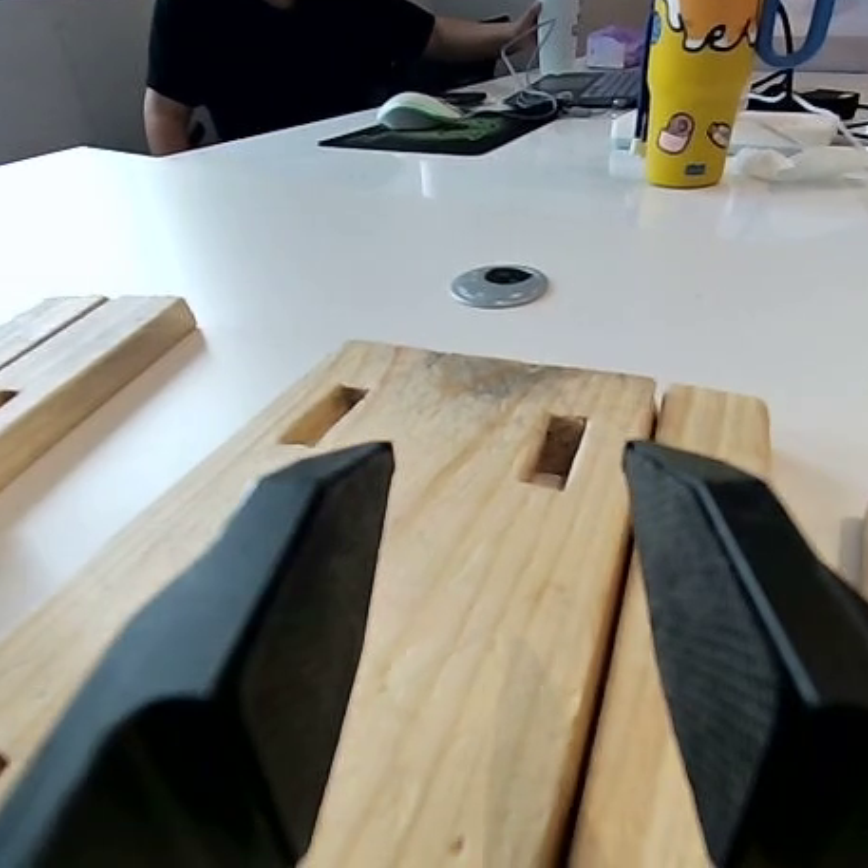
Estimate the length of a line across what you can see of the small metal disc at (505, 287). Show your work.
True span ≈ 5.5 cm
Endpoints: (451, 287), (547, 287)
Apparent span = 547 - 451 = 96 px
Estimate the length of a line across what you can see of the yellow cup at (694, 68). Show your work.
True span ≈ 8.0 cm
Endpoints: (648, 62), (749, 76)
Apparent span = √((749 - 648)² + (76 - 62)²) = 102 px
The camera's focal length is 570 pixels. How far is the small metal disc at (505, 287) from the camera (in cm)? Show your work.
Distance from the camera = focal length · true span / apparent span = 570 · 5.5 / 96 = 32.7 cm
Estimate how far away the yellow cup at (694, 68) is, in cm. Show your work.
Distance from the camera = focal length · true span / apparent span = 570 · 8.0 / 102 = 44.7 cm
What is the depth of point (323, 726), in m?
0.072
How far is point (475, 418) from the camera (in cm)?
19.5
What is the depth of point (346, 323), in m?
0.306
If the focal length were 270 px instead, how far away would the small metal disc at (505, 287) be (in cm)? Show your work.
Distance from the camera = focal length · true span / apparent span = 270 · 5.5 / 96 = 15.5 cm
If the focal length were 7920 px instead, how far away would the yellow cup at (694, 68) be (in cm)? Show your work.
Distance from the camera = focal length · true span / apparent span = 7920 · 8.0 / 102 = 621.2 cm
